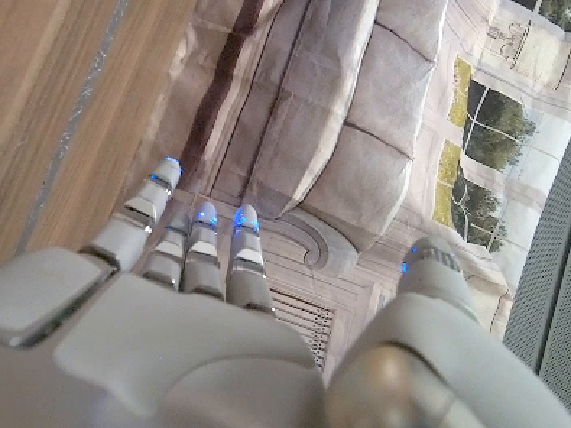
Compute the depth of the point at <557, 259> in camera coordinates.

144.3 cm

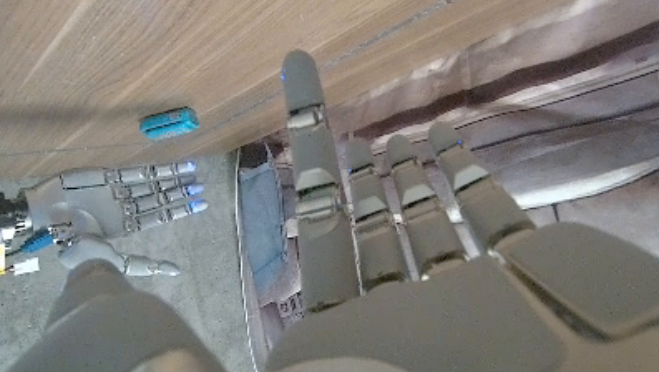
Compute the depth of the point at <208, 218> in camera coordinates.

120.0 cm

